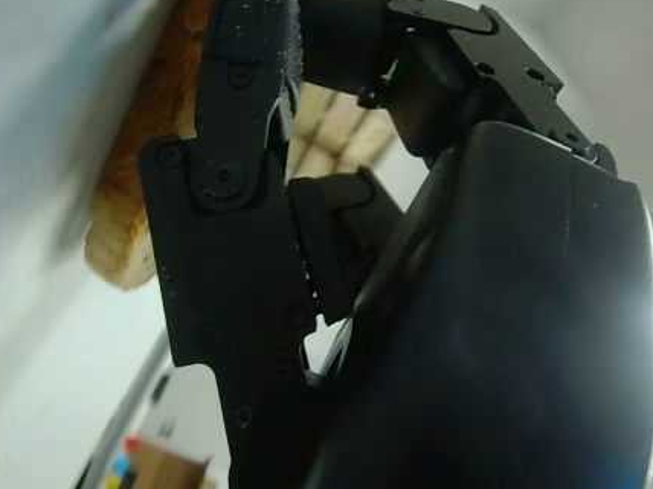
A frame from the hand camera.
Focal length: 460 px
<question>What's the additional depth of the spot at pixel [176, 469] compared with the spot at pixel [269, 189]?
1. 167.0 cm
2. 313.5 cm</question>
<answer>2.</answer>
<question>Check whether the distance from the camera to the spot at pixel [2, 387] is below 9.3 cm.
1. Yes
2. No</question>
<answer>2.</answer>
<question>Judging from the image, how far is the spot at pixel [269, 189] from the spot at pixel [269, 383]?
1. 1.8 cm
2. 3.2 cm</question>
<answer>2.</answer>
<question>So how much further back is the spot at pixel [40, 214] than the spot at pixel [264, 447], then?
1. 2.6 cm
2. 7.0 cm
3. 4.2 cm
4. 11.6 cm</question>
<answer>1.</answer>
<question>the depth at the spot at pixel [22, 241]?
1. 19.8 cm
2. 6.5 cm
3. 9.5 cm
4. 13.7 cm</question>
<answer>3.</answer>
<question>What depth does the camera see the spot at pixel [269, 383] at?
1. 2.2 cm
2. 7.2 cm
3. 4.0 cm</question>
<answer>2.</answer>
<question>Taking depth into account, what's the distance between the spot at pixel [264, 447] and the spot at pixel [2, 387]?
1. 6.8 cm
2. 3.4 cm
3. 9.7 cm
4. 4.8 cm</question>
<answer>3.</answer>
